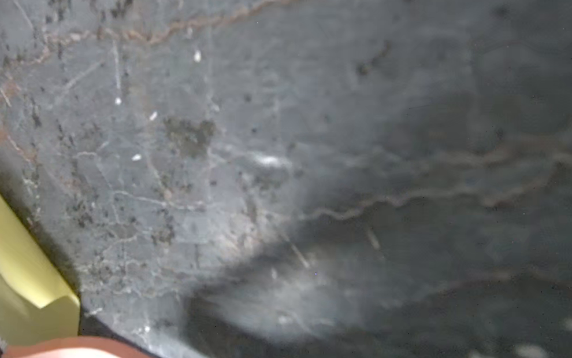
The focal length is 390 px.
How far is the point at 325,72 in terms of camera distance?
68mm

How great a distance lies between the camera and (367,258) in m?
0.076

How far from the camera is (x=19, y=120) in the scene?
0.104 meters

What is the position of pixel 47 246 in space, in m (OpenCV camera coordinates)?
(-0.081, 0.022, 0.118)

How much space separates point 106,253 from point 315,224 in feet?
0.213

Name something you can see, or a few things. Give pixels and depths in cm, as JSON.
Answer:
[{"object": "curled yellow page", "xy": [6, 261], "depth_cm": 12.3}]

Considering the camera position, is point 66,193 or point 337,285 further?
point 66,193

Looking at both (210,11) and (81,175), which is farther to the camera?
(81,175)

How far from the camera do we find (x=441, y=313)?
0.074 meters

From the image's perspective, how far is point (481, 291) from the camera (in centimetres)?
7.1

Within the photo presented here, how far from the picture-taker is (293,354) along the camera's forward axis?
8.9 centimetres

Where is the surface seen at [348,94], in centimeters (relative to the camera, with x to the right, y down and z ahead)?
(0.9, -1.3, 6.8)

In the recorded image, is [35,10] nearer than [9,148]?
Yes

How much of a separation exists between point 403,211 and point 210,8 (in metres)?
0.048

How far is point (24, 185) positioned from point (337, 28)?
108 mm

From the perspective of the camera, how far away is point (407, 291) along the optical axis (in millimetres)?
75

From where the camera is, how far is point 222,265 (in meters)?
0.090
